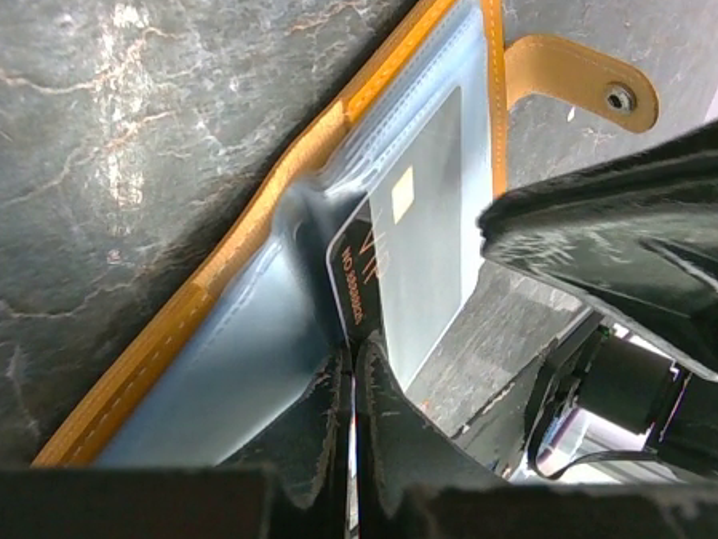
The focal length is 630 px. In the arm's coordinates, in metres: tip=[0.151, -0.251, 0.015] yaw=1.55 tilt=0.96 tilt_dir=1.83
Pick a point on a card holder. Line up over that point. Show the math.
Card holder: at (232, 349)
Where the gripper would land: (318, 343)
Gap right in the picture ≈ -0.033 m
Gap up in the picture ≈ 0.027 m
Picture right, in the arm's axes = (cos(yaw), sin(yaw)) = (cos(1.55), sin(1.55)) = (0.021, 1.000)
Picture up, in the arm's axes = (-sin(yaw), cos(yaw)) = (-1.000, 0.021)
Move = gap right × picture right + gap up × picture up = -0.033 × (0.021, 1.000) + 0.027 × (-1.000, 0.021) = (-0.028, -0.032) m
Goal = tip + move = (0.151, -0.251) + (-0.028, -0.032) = (0.123, -0.283) m
Distance to move = √((-0.028)² + (-0.032)²) = 0.043 m
Already lined up (within 0.02 m)? 0.043 ≥ 0.02, so no
